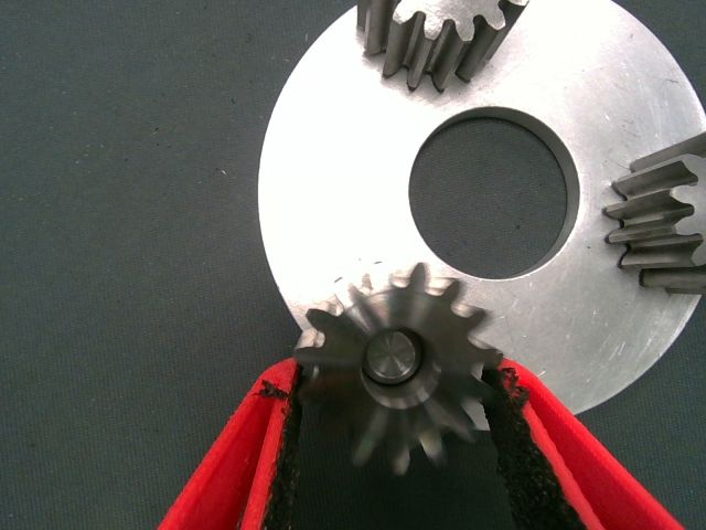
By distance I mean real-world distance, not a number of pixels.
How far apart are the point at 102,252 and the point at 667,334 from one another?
17.7cm

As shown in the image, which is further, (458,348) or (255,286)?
(255,286)

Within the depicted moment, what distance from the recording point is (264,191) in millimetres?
127

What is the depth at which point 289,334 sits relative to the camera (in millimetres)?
131

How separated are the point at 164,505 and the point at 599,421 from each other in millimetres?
139

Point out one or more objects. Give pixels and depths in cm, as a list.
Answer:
- dark gear (392,370): 8.8 cm
- silver disc (331,188): 12.7 cm

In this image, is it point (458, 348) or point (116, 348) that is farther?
point (116, 348)

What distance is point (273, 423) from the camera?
7.6 centimetres

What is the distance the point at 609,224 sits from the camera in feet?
0.421

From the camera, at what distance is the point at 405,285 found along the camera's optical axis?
3.29 inches

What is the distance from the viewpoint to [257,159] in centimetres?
13.2

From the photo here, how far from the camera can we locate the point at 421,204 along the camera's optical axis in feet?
0.435

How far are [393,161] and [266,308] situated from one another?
0.195 ft

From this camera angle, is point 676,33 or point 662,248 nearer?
point 662,248

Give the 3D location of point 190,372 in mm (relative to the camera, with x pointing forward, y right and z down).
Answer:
(130, -52, 35)

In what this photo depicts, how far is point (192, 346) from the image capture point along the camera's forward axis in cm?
13.1

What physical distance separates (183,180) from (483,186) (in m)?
0.094

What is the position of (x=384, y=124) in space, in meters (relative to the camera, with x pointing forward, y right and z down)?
(0.128, 0.007, -0.041)
